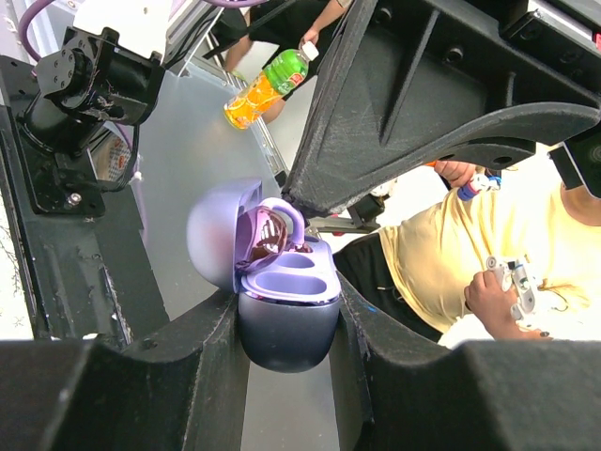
1. Depth of the spot at [448, 33] from the viewer?
From the lens, the spot at [448, 33] is about 126 millimeters away.
2. Please tell me whether the spot at [214, 93] or the spot at [102, 286] is farther from the camera.
Of the spot at [214, 93] and the spot at [102, 286], the more distant from the viewpoint is the spot at [214, 93].
3. Tell me if the spot at [365, 411] is beyond 30 millimeters from the camera.
yes
4. Estimate the true distance between the spot at [567, 70] and the spot at [214, 93].
The real-world distance between the spot at [567, 70] and the spot at [214, 93] is approximately 734 millimeters.
5. How far is the spot at [579, 126] located from the spot at [102, 286]?
The distance from the spot at [579, 126] to the spot at [102, 286] is 385 millimeters.
6. How far is the spot at [175, 239] away from the spot at [448, 33]?
The spot at [175, 239] and the spot at [448, 33] are 412 millimeters apart.
7. How far is the spot at [567, 70] from me, looking through this camera?
The camera sees the spot at [567, 70] at a depth of 132 millimeters.
